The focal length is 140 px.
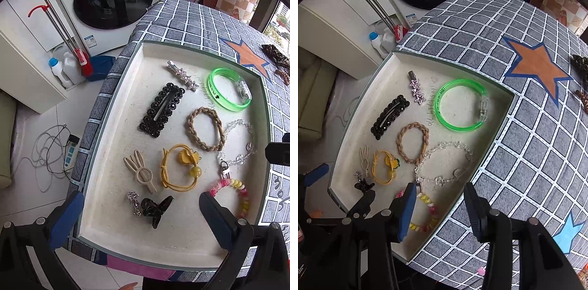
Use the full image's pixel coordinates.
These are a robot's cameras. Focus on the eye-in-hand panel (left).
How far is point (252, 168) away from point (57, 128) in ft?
3.316

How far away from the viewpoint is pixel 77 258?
60.9 centimetres

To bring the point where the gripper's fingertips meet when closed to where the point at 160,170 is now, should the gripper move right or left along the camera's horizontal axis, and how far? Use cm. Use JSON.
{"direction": "right", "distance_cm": 2.3}

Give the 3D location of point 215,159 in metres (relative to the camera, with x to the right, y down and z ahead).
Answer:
(0.090, 0.018, 0.158)

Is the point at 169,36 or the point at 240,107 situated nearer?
the point at 240,107

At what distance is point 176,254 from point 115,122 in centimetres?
19.2

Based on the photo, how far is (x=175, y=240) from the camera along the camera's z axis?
140 mm

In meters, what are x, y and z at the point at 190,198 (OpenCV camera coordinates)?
(0.055, 0.064, 0.150)

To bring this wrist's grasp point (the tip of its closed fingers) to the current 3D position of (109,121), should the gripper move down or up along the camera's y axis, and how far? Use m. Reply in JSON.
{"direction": "up", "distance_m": 0.070}

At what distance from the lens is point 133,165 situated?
0.534 feet

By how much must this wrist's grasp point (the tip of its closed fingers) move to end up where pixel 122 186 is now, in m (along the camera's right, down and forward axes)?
(-0.023, 0.009, 0.032)

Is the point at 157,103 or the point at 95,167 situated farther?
the point at 157,103

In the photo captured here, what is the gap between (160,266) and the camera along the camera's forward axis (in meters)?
0.106

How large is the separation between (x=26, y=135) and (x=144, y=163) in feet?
3.869

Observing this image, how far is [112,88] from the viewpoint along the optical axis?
19.3 cm

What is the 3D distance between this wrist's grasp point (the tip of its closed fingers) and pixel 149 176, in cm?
3.2

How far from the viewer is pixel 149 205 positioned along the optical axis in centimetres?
14.1

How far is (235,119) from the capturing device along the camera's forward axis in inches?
6.64

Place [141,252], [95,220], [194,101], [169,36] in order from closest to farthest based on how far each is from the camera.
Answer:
1. [141,252]
2. [95,220]
3. [194,101]
4. [169,36]

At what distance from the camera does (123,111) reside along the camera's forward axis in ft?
0.599

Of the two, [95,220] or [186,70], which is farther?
[186,70]

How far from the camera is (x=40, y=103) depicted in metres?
0.743

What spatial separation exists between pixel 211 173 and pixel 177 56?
0.607 feet

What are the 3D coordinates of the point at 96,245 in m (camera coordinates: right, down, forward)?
(-0.055, 0.113, 0.118)

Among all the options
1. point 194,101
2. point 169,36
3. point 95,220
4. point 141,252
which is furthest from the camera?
point 169,36

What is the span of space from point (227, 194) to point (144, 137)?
0.133 meters

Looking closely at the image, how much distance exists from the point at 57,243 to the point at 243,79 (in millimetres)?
308
